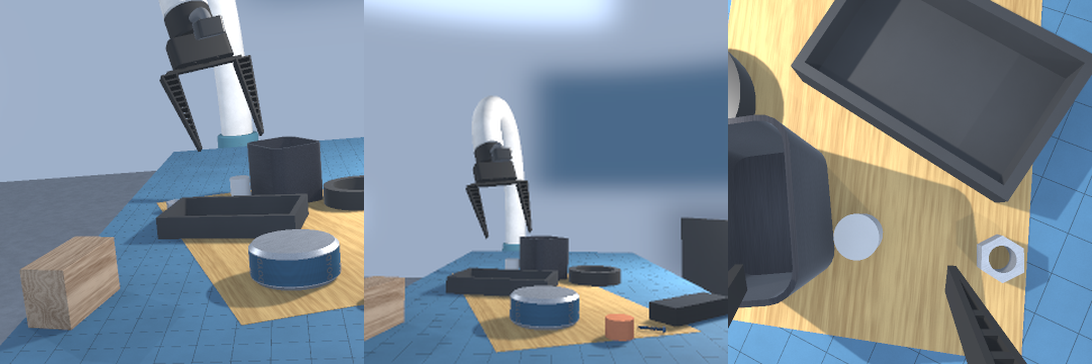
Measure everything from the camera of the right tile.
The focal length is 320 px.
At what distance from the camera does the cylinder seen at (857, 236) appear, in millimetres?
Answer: around 189 millimetres
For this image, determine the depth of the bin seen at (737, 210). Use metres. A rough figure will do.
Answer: around 0.22 metres
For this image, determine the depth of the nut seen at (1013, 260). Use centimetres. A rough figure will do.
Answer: around 22 centimetres
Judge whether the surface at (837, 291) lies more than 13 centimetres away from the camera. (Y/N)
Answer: Y
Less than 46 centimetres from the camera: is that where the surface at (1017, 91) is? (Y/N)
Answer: Y
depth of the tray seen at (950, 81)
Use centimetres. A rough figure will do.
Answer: around 23 centimetres
